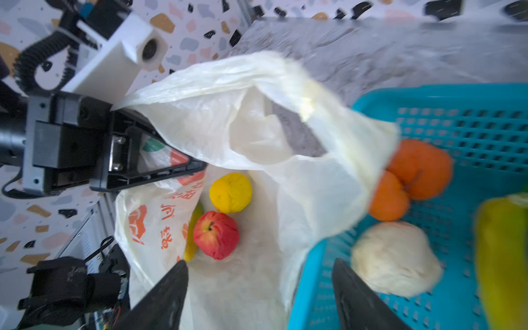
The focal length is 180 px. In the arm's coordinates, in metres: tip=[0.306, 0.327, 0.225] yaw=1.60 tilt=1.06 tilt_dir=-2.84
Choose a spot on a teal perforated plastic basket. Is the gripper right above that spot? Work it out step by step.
Teal perforated plastic basket: at (471, 128)
Where the gripper would land: (304, 272)
Gap right in the picture ~ 0.185 m
Gap up in the picture ~ 0.120 m
Picture right, in the arm's axes = (cos(yaw), sin(yaw)) = (cos(1.60), sin(1.60)) = (-0.029, 1.000)
Picture up, in the arm's axes = (-sin(yaw), cos(yaw)) = (-1.000, -0.029)
Move = gap right * picture right + gap up * picture up = 0.185 * (-0.029, 1.000) + 0.120 * (-1.000, -0.029) = (-0.125, 0.182) m
Target = tip + move = (0.306, 0.327) + (-0.125, 0.182) = (0.181, 0.509) m
Distance to move = sqrt((-0.125)**2 + 0.182**2) = 0.221 m
Lined up (within 0.02 m)? 0.221 >= 0.02, so no
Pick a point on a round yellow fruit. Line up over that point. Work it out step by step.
Round yellow fruit: at (231, 192)
Where the gripper would land: (304, 272)
Gap right in the picture ~ -0.122 m
Gap up in the picture ~ 0.114 m
Picture right, in the arm's axes = (cos(yaw), sin(yaw)) = (cos(1.60), sin(1.60)) = (-0.029, 1.000)
Picture up, in the arm's axes = (-sin(yaw), cos(yaw)) = (-1.000, -0.029)
Move = gap right * picture right + gap up * picture up = -0.122 * (-0.029, 1.000) + 0.114 * (-1.000, -0.029) = (-0.110, -0.125) m
Target = tip + move = (0.306, 0.327) + (-0.110, -0.125) = (0.196, 0.202) m
Distance to move = sqrt((-0.110)**2 + (-0.125)**2) = 0.167 m
Lined up before the move (within 0.02 m)? 0.167 >= 0.02, so no
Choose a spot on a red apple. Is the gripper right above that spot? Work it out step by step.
Red apple: at (216, 234)
Where the gripper would land: (304, 272)
Gap right in the picture ~ -0.137 m
Gap up in the picture ~ 0.050 m
Picture right, in the arm's axes = (cos(yaw), sin(yaw)) = (cos(1.60), sin(1.60)) = (-0.029, 1.000)
Picture up, in the arm's axes = (-sin(yaw), cos(yaw)) = (-1.000, -0.029)
Move = gap right * picture right + gap up * picture up = -0.137 * (-0.029, 1.000) + 0.050 * (-1.000, -0.029) = (-0.046, -0.138) m
Target = tip + move = (0.306, 0.327) + (-0.046, -0.138) = (0.260, 0.189) m
Distance to move = sqrt((-0.046)**2 + (-0.138)**2) = 0.145 m
Lined up (within 0.02 m)? 0.145 >= 0.02, so no
